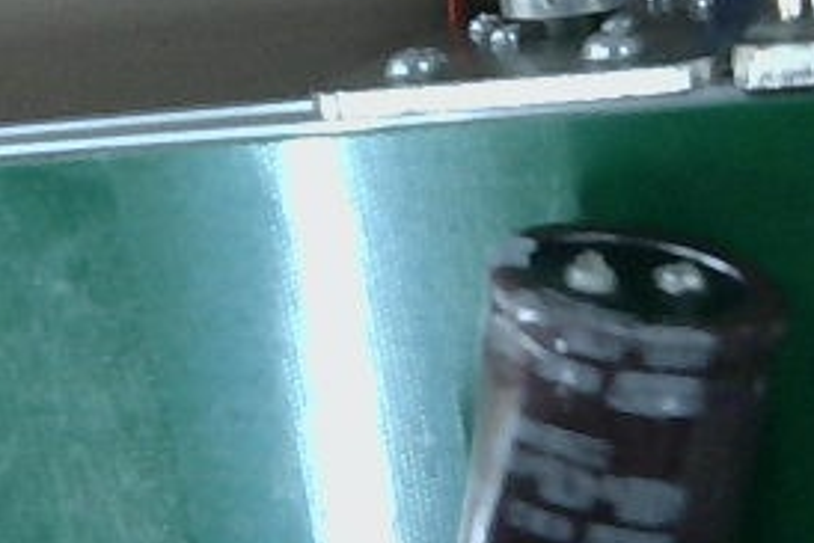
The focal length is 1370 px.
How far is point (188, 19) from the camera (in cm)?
24.3
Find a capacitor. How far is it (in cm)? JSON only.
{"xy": [625, 342], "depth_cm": 13.6}
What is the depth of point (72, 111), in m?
0.26
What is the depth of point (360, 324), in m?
0.17
